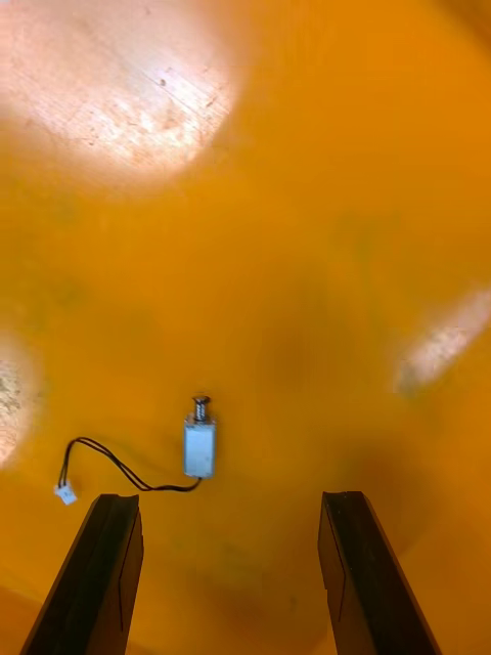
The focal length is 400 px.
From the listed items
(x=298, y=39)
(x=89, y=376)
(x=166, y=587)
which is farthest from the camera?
(x=166, y=587)

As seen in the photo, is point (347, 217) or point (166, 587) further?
point (166, 587)

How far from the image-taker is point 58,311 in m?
0.136

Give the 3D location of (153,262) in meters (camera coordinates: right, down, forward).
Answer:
(-0.027, -0.018, 0.133)

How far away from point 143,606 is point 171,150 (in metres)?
0.186

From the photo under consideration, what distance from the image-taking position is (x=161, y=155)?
4.89 inches

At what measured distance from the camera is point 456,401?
15.5 centimetres

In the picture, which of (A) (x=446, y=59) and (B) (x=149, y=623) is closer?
(A) (x=446, y=59)

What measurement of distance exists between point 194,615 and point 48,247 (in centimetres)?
16.8

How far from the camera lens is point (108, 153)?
4.85 inches

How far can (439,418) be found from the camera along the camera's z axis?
15.6 centimetres

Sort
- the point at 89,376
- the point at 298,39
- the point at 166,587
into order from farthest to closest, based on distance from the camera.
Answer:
the point at 166,587
the point at 89,376
the point at 298,39

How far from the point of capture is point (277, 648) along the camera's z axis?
0.185 metres

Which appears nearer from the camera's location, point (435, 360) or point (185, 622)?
point (435, 360)

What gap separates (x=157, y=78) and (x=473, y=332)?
13.8 cm

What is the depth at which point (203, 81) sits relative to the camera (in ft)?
0.391

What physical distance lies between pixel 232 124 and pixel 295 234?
0.129ft

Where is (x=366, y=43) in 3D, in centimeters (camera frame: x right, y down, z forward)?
(3.9, -8.2, 11.9)

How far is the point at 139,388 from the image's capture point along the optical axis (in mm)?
145

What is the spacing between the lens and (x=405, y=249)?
0.449 feet

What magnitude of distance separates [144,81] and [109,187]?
3.3 cm

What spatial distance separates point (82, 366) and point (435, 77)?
0.489 feet

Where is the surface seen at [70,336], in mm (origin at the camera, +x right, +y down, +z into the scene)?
(-57, 6, 139)
